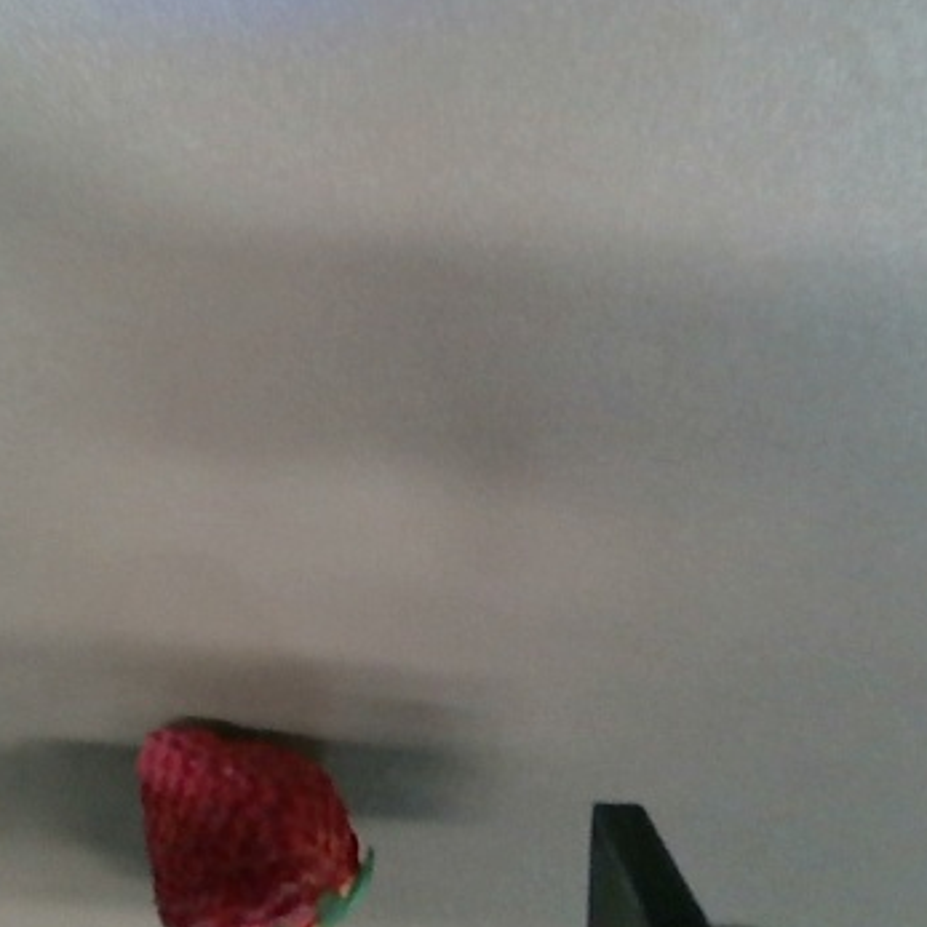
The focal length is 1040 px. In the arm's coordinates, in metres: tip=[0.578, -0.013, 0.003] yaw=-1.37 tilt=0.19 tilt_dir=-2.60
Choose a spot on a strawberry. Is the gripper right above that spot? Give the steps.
Strawberry: pixel (260, 869)
Going straight down, the gripper lands at: (296, 823)
Error right in the picture: about -0.005 m
Error up in the picture: about 0.005 m (measured parallel to the ground, though from here the point appears below the landing spot)
Picture right, in the arm's axes = (cos(yaw), sin(yaw)) = (cos(-1.37), sin(-1.37)) = (0.199, -0.980)
Picture up, in the arm's axes = (-sin(yaw), cos(yaw)) = (0.980, 0.199)
Move = error right * picture right + error up * picture up = -0.005 * (0.199, -0.980) + 0.005 * (0.980, 0.199) = (0.004, 0.006) m
New position = tip + move = (0.578, -0.013) + (0.004, 0.006) = (0.582, -0.007) m
Length of the move = sqrt(0.004^2 + 0.006^2) = 0.007 m
Lined up (within 0.02 m)? 0.007 < 0.02, so yes
